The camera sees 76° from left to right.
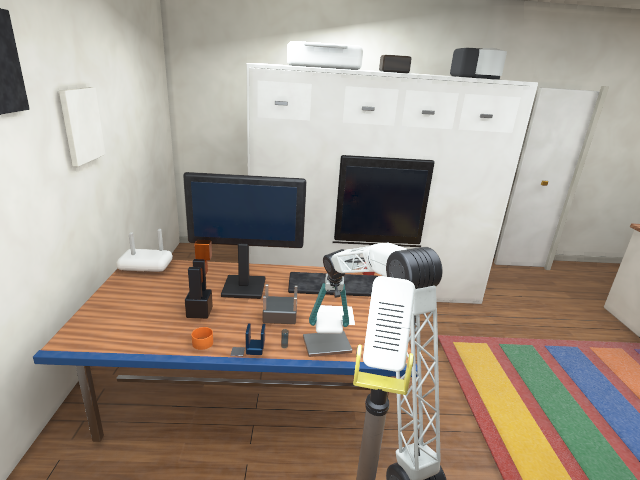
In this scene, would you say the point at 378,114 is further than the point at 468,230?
No

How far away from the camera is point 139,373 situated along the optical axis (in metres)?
2.807

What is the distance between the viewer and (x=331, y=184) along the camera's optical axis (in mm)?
3422

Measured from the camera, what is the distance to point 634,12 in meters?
3.942

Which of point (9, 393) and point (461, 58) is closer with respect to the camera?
point (9, 393)

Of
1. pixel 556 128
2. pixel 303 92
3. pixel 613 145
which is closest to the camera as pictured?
pixel 303 92

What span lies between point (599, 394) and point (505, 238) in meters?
2.085

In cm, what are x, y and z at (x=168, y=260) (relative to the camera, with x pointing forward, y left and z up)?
(265.4, 98.7, -13.3)

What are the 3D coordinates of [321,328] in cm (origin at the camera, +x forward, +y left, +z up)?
(191.2, -0.7, -41.5)

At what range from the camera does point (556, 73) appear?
4.148 metres

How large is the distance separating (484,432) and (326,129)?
239.0cm

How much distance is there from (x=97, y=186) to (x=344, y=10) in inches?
108.39

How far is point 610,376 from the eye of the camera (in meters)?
3.049

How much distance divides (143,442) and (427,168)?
277.4cm

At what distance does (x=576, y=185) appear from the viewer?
4313 mm

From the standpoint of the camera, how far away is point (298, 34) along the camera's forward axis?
396.1 centimetres

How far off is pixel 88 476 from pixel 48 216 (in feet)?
4.638

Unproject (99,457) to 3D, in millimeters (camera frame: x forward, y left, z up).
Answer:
(2212, 1197, -1180)

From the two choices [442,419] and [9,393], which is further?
[442,419]

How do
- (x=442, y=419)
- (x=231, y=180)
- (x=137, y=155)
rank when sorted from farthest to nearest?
1. (x=137, y=155)
2. (x=442, y=419)
3. (x=231, y=180)

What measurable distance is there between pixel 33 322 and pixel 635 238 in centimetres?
464.1

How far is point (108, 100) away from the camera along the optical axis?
2.934 meters

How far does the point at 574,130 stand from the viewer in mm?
4153
